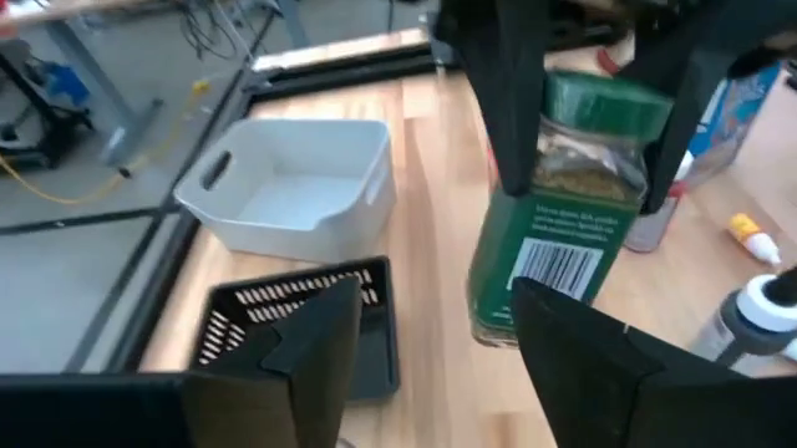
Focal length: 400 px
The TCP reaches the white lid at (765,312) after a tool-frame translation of 181 mm to the right, 59 mm down and 87 mm forward.
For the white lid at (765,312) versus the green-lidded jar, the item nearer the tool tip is the green-lidded jar.
